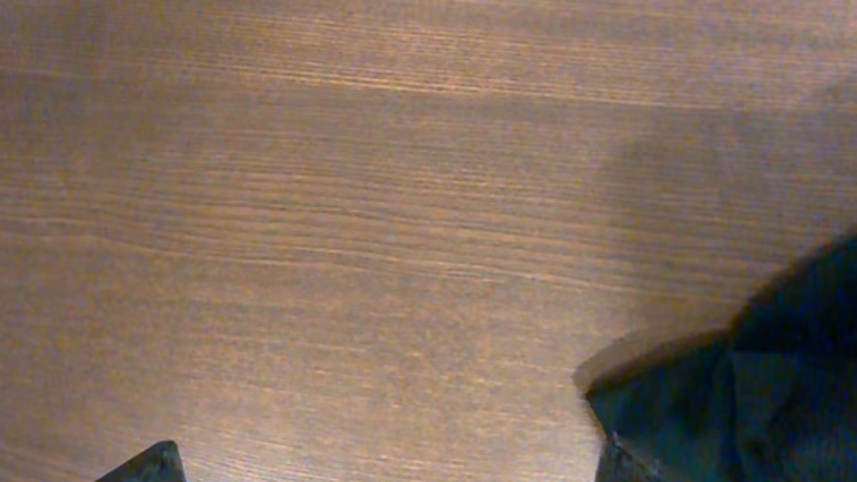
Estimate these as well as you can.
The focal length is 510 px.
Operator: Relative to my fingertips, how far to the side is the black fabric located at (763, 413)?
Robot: 19.5 centimeters to the right.
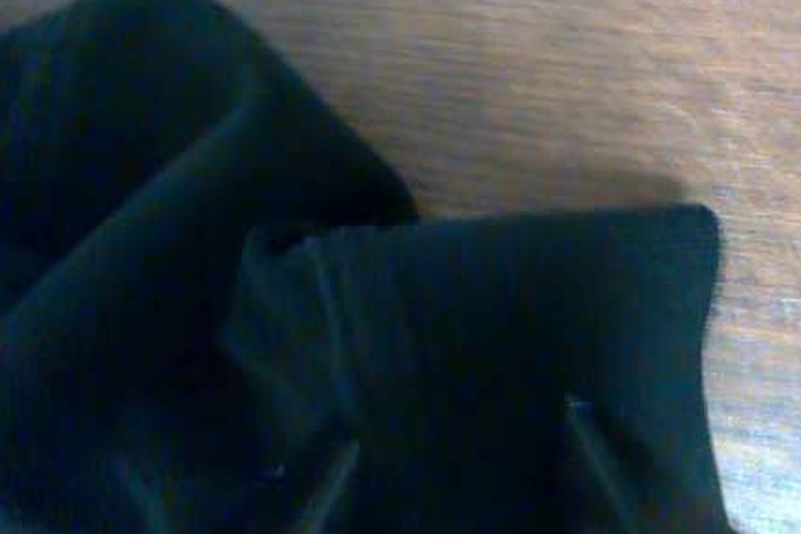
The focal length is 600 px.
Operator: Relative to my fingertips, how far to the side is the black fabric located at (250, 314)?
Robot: 4.1 centimeters to the left.
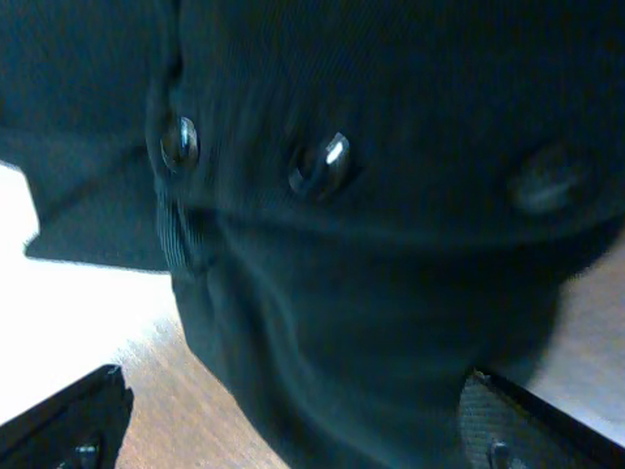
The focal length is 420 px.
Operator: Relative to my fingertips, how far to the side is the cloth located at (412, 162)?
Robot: 3.3 centimeters to the right.
